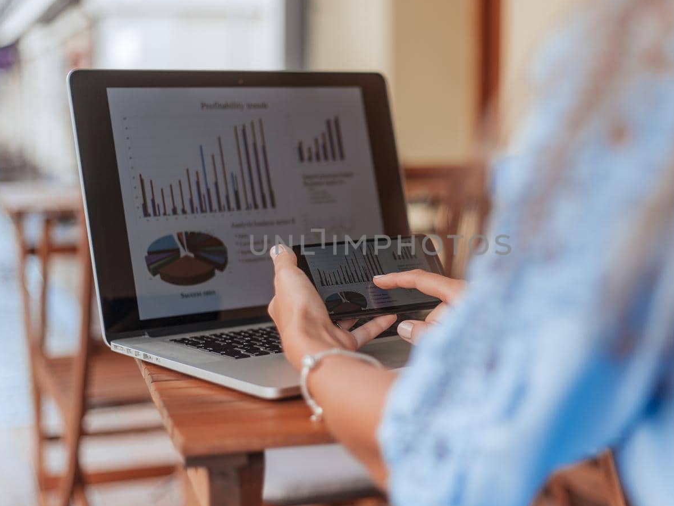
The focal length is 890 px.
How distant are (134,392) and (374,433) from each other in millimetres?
1341

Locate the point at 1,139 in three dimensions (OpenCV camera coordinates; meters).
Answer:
(-4.04, -1.37, 10.93)

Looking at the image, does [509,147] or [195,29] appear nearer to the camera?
[509,147]

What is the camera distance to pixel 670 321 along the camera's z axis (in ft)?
1.35

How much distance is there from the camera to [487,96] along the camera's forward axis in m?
4.08

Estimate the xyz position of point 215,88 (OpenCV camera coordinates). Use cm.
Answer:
(-14, -18, 100)

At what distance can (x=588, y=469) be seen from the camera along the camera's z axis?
160 centimetres

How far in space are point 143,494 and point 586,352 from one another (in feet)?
7.35

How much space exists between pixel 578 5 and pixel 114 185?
24.5 inches

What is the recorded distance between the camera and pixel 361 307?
0.78 metres

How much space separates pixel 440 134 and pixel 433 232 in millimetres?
1665

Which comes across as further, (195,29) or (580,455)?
(195,29)

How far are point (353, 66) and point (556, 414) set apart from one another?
4.50m

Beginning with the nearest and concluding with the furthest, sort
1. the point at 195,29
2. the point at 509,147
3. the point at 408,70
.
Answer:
the point at 509,147 < the point at 408,70 < the point at 195,29

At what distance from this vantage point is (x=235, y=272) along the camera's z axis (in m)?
0.98

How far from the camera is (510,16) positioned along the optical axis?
3.22m

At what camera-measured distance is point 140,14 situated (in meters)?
5.53

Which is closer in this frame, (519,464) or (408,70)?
(519,464)

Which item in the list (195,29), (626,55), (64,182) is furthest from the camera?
(64,182)

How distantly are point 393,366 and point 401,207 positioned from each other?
0.33 metres

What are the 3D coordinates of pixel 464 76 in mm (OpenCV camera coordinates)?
(634, -876, 4399)

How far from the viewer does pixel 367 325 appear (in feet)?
2.53

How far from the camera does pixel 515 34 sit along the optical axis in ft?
10.4
